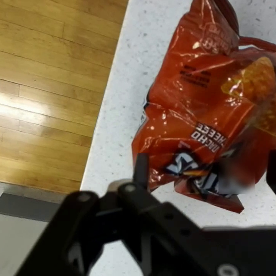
Operator: Estimate depth: the red chip bag near (201, 99). (Unit: centimetres) Answer in a sentence.
Robot: It's about 14.8 centimetres away.
Operator: Is the point at (228, 69) less than 30 centimetres out from the lens? (Y/N)
Robot: Y
Operator: Tell me the distance from the viewpoint to the point at (219, 101). (Unit: centimetres) Tell me briefly.
Robot: 14.6 centimetres, roughly.
Operator: I'd like the distance from the camera to the point at (123, 151). (Unit: centimetres) Tell me briefly.
Robot: About 23.0 centimetres.
Operator: From where this photo was taken, how far away is the point at (210, 129)? (Unit: centimetres) Tell me briefly.
Robot: Approximately 14.8 centimetres.
Operator: Estimate the distance between the camera and the point at (119, 85). (Unit: centimetres) Tell me briefly.
Robot: Roughly 19.7 centimetres.
